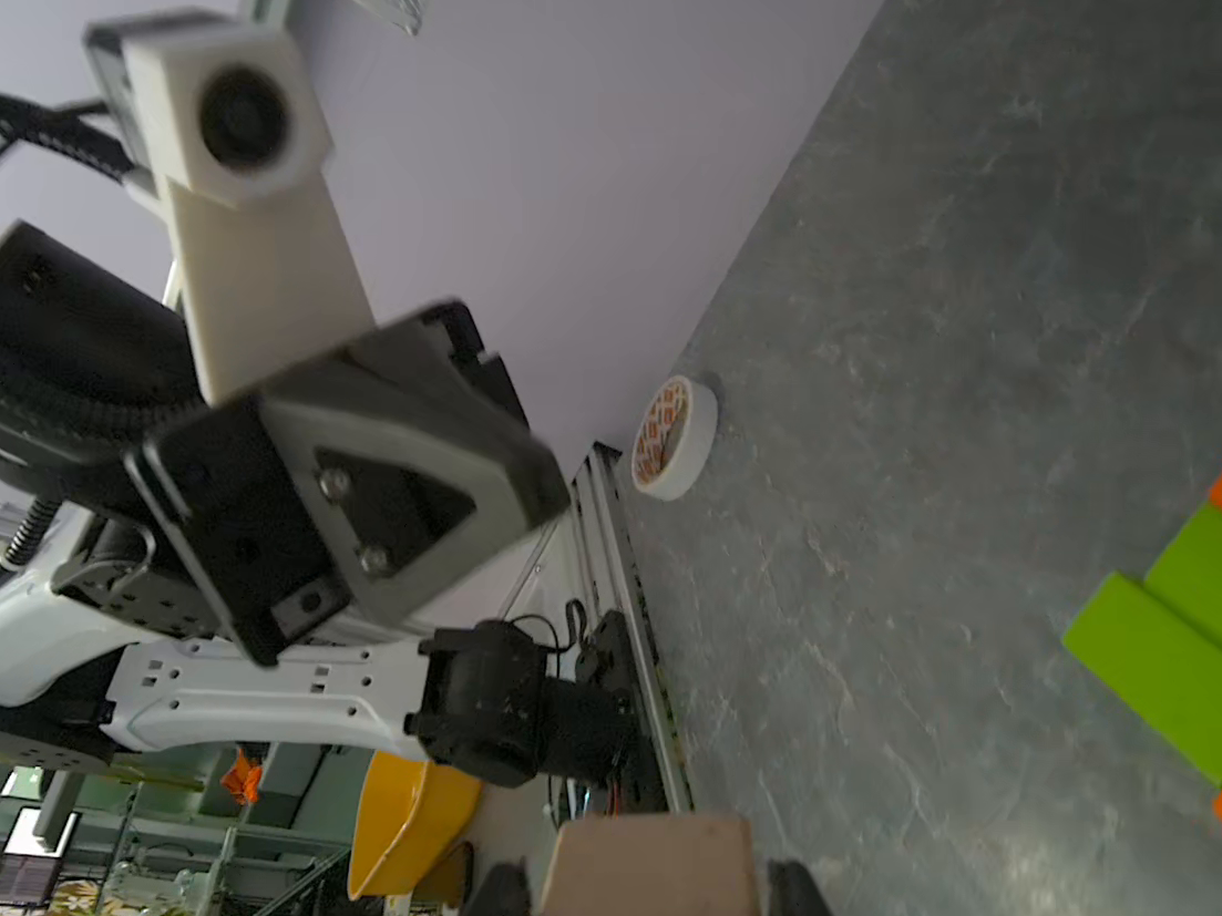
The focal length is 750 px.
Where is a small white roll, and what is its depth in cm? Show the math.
Position in the image: (673, 435)
Edge pixels: (650, 498), (700, 381)
Size in the image = √((700 − 650)² + (498 − 381)²) = 127 px
Actual size ≈ 9.3 cm
Depth = focal length × actual size / size in the image = 750 × 9.3 / 127 = 54.9 cm
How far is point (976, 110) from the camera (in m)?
0.407
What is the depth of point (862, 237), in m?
0.467
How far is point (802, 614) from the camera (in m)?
0.414
